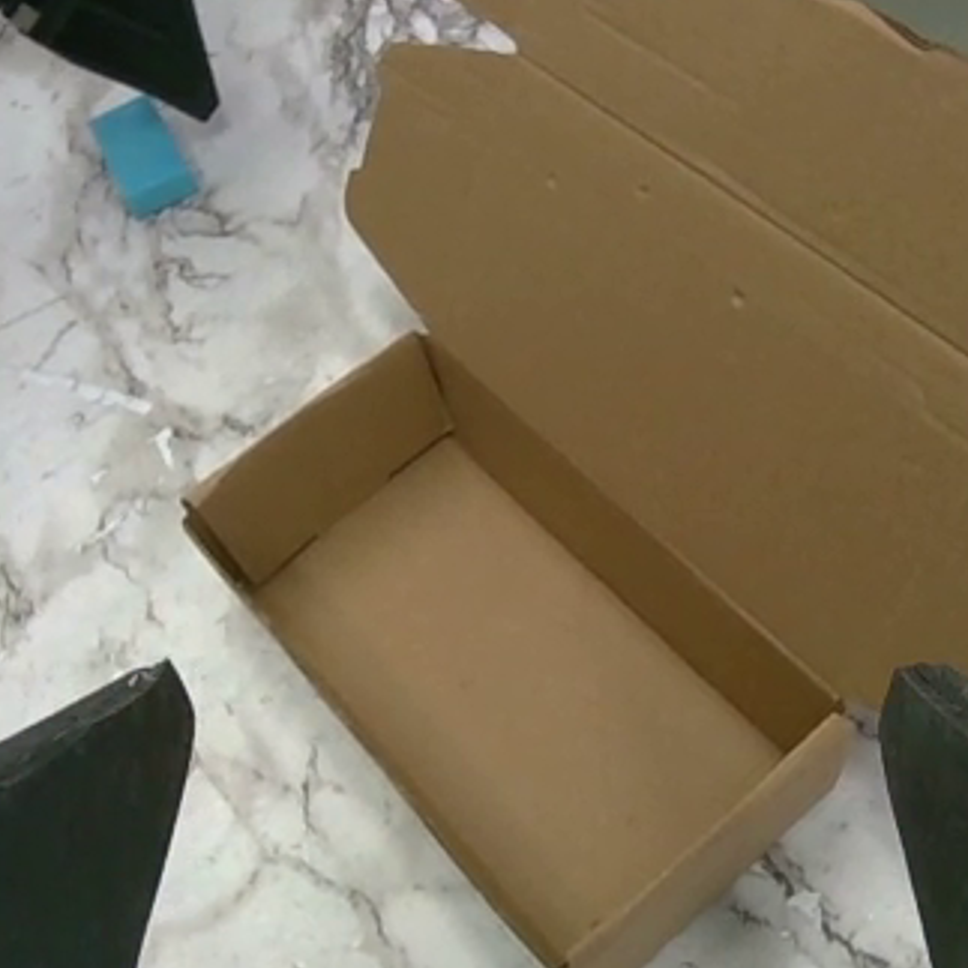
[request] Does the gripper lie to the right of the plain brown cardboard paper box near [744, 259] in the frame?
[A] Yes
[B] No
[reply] B
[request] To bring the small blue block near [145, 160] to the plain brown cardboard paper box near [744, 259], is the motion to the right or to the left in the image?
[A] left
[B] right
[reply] B
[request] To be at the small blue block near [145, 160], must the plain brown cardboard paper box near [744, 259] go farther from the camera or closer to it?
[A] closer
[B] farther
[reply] B
